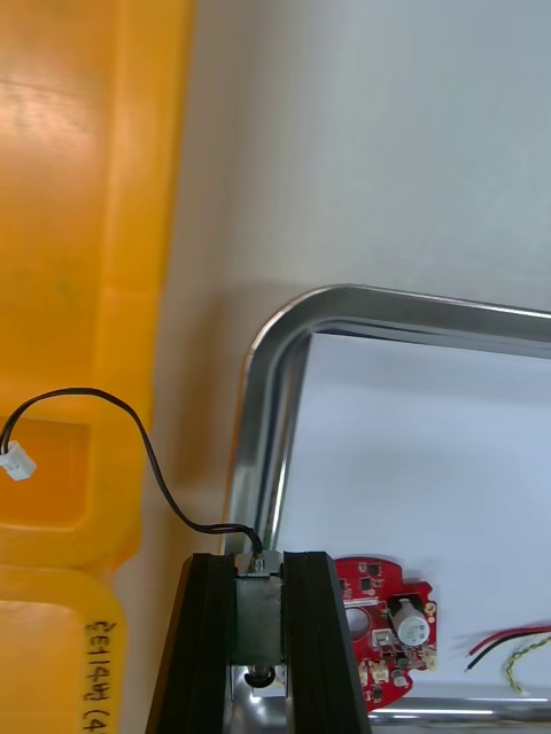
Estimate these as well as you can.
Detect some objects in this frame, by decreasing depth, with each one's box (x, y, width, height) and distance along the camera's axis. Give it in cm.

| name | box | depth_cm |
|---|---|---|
| yellow twisted wire | [505, 635, 46, 58] | 26.0 |
| red and black wire | [466, 625, 85, 46] | 25.5 |
| red circuit board | [335, 556, 102, 155] | 23.2 |
| white paper sheet | [278, 335, 273, 362] | 22.1 |
| metal tray | [228, 286, 323, 446] | 17.6 |
| yellow plastic bin | [0, 0, 192, 568] | 16.8 |
| yellow plastic bin | [0, 567, 126, 167] | 15.2 |

